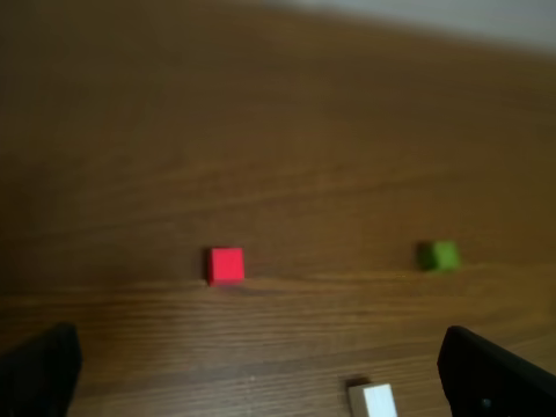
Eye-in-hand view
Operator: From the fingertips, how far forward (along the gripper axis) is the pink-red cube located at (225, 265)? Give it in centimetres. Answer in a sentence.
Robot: The remaining forward travel before the fingers are even with the pink-red cube located at (225, 265) is 19.2cm.
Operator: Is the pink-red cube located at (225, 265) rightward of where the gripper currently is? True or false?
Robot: False
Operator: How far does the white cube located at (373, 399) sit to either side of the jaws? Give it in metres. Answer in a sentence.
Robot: The left/right gap between the gripper fingers and the white cube located at (373, 399) measures 0.090m to the right.
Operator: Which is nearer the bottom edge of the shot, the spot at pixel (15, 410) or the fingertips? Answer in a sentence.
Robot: The spot at pixel (15, 410) is nearer the bottom of the shot than the fingertips.
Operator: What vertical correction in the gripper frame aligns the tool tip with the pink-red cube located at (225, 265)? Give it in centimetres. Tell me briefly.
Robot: It's 11.1cm down in the gripper's frame.
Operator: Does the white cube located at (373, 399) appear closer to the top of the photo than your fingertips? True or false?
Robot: False.
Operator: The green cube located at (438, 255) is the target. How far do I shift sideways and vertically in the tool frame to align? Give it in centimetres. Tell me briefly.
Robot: You'd move 17.3cm to the right and 14.2cm down.
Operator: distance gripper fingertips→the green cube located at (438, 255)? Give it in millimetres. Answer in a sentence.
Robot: From the fingertips, the distance to the green cube located at (438, 255) comes to 348mm.
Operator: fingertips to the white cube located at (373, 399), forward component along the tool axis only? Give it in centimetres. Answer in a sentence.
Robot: Counting only the direction the gripper points, the white cube located at (373, 399) is ahead of the jaw tips by 14.3cm.
